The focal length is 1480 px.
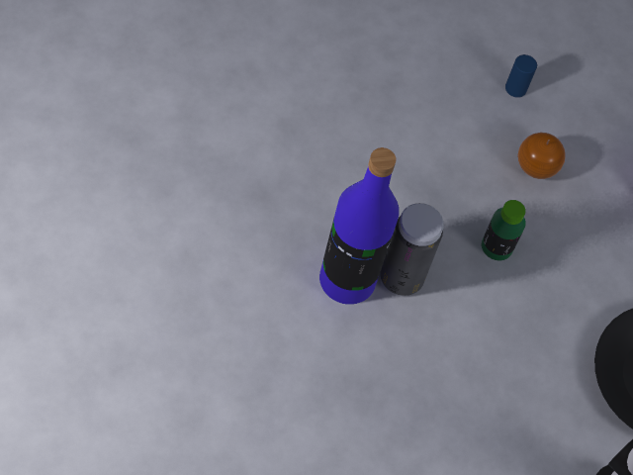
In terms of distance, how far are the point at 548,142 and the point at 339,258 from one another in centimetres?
37.1

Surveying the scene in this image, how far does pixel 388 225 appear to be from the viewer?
1.782 metres

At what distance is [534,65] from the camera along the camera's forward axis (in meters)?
2.091

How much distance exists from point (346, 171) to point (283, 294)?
213mm

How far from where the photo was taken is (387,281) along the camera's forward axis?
194.1 centimetres

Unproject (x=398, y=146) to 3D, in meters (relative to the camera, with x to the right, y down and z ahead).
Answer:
(0.115, -0.127, 2.072)

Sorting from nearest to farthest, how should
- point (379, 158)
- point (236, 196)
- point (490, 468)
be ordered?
1. point (379, 158)
2. point (490, 468)
3. point (236, 196)

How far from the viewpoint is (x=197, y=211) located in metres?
1.984

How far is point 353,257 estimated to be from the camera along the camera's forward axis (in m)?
1.832

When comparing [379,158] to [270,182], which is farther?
[270,182]

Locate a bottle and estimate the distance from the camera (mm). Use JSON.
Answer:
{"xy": [361, 233], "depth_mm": 1779}

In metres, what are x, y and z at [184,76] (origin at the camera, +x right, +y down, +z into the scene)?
(-0.187, -0.227, 2.087)

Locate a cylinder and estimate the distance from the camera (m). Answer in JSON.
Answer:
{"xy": [520, 75], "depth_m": 2.092}

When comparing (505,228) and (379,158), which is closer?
(379,158)

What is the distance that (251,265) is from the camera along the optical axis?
195.3cm

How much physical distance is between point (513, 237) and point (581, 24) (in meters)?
0.442

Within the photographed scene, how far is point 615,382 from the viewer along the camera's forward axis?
6.305 feet

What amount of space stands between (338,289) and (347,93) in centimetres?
33.4

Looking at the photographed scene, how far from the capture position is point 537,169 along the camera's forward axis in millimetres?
2033
